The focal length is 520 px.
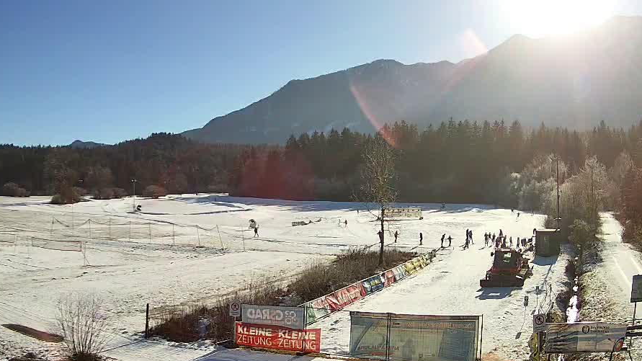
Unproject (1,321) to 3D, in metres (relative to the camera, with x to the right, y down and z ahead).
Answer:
(-14.29, 6.29, 23.19)

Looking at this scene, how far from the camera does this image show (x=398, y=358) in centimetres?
1796

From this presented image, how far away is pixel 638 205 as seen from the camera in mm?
54130

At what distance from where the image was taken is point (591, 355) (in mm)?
18219

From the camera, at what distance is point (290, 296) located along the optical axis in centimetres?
2805

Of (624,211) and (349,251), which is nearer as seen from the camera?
(349,251)

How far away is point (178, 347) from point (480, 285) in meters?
20.1

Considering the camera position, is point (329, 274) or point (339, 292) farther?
point (329, 274)

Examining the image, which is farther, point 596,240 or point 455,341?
point 596,240

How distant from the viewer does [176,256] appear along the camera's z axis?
46063 mm

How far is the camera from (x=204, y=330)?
21864mm

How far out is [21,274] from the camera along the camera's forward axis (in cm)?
3601

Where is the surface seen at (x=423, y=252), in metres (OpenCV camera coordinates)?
(9.17, 6.47, 46.88)

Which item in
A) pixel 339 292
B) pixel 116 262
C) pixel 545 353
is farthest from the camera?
pixel 116 262

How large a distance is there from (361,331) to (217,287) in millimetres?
15751

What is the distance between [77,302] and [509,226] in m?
53.5

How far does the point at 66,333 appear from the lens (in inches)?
855

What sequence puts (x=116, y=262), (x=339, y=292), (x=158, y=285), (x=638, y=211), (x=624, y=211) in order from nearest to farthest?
1. (x=339, y=292)
2. (x=158, y=285)
3. (x=116, y=262)
4. (x=638, y=211)
5. (x=624, y=211)

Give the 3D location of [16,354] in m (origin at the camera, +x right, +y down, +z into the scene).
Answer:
(-10.73, 6.11, 18.28)

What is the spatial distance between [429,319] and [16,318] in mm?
18817

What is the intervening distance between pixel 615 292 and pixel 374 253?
61.4 ft

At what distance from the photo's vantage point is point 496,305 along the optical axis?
27.3m

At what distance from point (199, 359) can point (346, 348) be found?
5.40m
